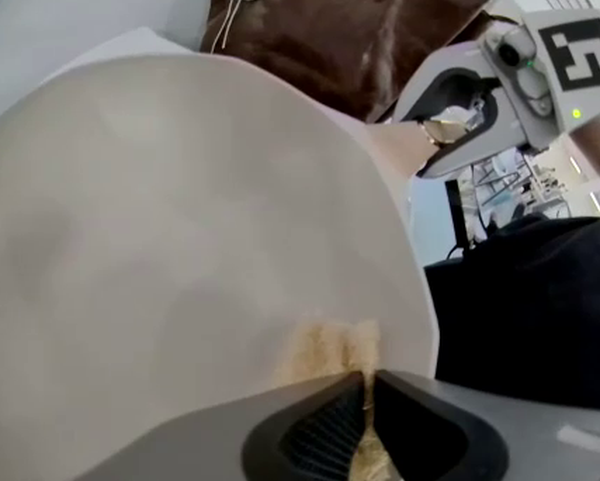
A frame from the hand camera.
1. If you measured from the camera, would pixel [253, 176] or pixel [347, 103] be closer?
Pixel [253, 176].
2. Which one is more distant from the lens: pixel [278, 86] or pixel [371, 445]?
Pixel [278, 86].
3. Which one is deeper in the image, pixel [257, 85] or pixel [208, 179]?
Pixel [208, 179].
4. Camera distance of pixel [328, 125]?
About 0.14 meters.
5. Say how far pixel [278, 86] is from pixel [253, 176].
About 0.07 meters.
